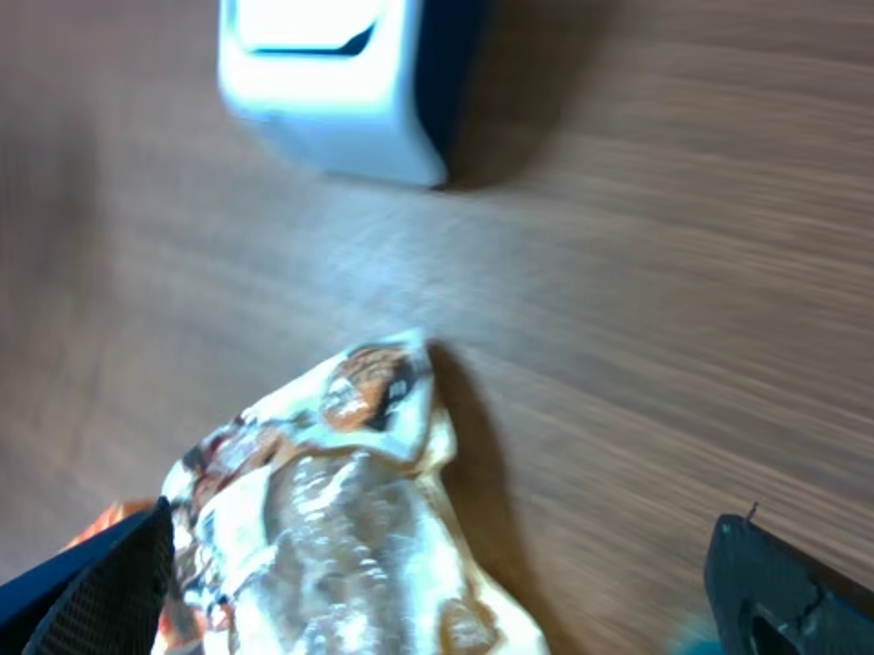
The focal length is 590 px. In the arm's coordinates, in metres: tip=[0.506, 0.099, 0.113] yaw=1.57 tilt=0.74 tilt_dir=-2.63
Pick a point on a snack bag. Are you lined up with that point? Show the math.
Snack bag: pixel (325, 566)
Going straight down, the gripper lands at: (584, 489)
Gap right in the image ≈ -0.091 m
Gap up in the image ≈ -0.029 m
Image right, in the arm's axes = (cos(yaw), sin(yaw)) = (cos(1.57), sin(1.57)) = (0.001, 1.000)
Image up, in the arm's axes = (-sin(yaw), cos(yaw)) = (-1.000, 0.001)
Move = gap right × image right + gap up × image up = -0.091 × (0.001, 1.000) + (-0.029) × (-1.000, 0.001) = (0.029, -0.091) m
Goal = tip + move = (0.506, 0.099) + (0.029, -0.091) = (0.535, 0.008) m
Length of the move = √(0.029² + (-0.091)²) = 0.096 m
Lined up (within 0.02 m)? 0.096 ≥ 0.02, so no
